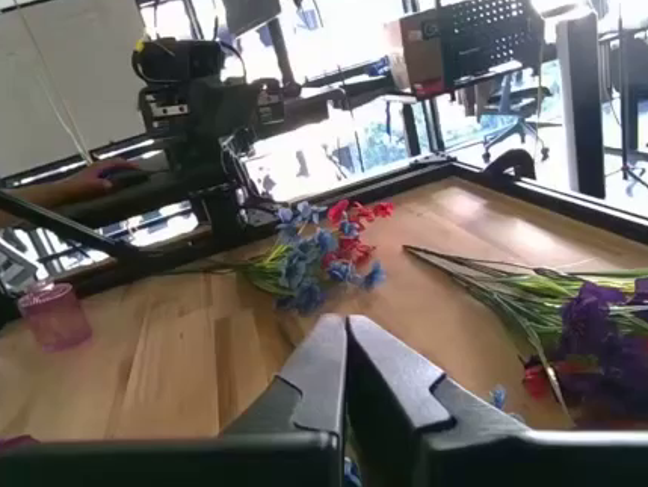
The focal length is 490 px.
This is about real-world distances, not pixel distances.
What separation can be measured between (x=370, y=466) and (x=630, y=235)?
1.603 feet

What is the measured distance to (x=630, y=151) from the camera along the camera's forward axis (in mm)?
3025

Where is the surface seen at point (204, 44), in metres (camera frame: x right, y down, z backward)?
(-0.142, -0.235, -0.578)

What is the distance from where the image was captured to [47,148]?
2.964 meters

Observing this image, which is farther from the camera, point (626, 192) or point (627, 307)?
point (626, 192)

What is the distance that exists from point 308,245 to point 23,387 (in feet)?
1.118

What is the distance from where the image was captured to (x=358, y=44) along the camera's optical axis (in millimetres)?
3455

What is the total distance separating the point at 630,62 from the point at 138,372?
3.312 metres

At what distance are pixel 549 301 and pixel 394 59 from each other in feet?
7.583

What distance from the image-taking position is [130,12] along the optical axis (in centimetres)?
292.7

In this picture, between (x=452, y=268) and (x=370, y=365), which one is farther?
(x=452, y=268)

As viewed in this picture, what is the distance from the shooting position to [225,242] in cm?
74.8

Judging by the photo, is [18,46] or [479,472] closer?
[479,472]

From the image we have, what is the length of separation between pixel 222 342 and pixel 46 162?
3042 mm

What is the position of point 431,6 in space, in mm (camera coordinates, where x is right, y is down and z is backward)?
(496, -1101, -2317)

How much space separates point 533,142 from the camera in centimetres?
357.4

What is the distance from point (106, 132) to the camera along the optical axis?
3.038 metres

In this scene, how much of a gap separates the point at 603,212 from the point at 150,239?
65.1 cm

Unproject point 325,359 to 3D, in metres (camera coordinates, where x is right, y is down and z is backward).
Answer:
(0.000, 0.019, -0.081)

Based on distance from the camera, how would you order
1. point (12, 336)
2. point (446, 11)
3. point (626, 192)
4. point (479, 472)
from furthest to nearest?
point (626, 192) → point (446, 11) → point (12, 336) → point (479, 472)

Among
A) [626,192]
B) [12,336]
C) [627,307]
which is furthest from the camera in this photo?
[626,192]

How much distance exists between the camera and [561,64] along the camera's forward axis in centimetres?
232.4

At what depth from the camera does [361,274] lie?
55.0cm
